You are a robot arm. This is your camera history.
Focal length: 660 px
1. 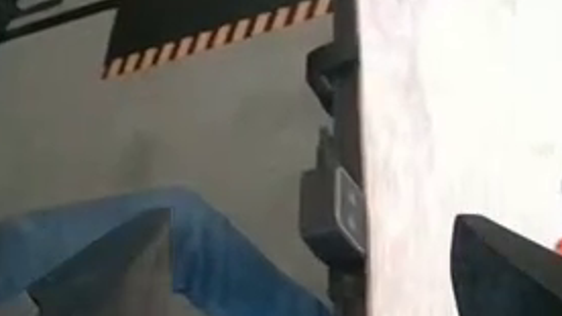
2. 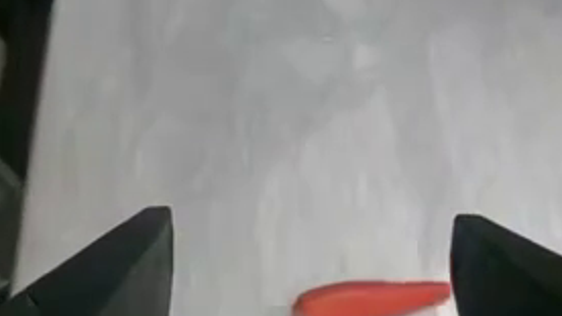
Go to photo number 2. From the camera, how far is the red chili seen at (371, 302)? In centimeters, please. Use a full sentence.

The range from the camera to the red chili seen at (371, 302) is 24.1 cm.

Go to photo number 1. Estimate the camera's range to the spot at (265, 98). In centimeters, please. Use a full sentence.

The distance between the camera and the spot at (265, 98) comes out to 171.5 cm.

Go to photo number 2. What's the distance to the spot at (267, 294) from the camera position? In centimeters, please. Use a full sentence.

The distance between the camera and the spot at (267, 294) comes out to 25.2 cm.

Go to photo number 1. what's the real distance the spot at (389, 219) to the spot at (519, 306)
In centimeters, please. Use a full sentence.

In the real scene, the spot at (389, 219) and the spot at (519, 306) are separated by 33.7 cm, point to point.

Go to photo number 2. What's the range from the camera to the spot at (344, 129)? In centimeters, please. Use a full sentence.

From where the picture was taken, the spot at (344, 129) is about 29.0 cm away.

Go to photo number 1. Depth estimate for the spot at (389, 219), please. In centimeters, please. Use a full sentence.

The image puts the spot at (389, 219) at a depth of 42.0 cm.

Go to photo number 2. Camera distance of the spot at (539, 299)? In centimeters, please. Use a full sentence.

Relative to the camera, the spot at (539, 299) sits at a depth of 8.1 cm.

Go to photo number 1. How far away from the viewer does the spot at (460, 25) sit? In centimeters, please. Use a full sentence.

Measured from the camera, the spot at (460, 25) is 48.7 cm away.

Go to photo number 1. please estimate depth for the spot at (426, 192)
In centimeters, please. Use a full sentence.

Relative to the camera, the spot at (426, 192) sits at a depth of 42.1 cm.

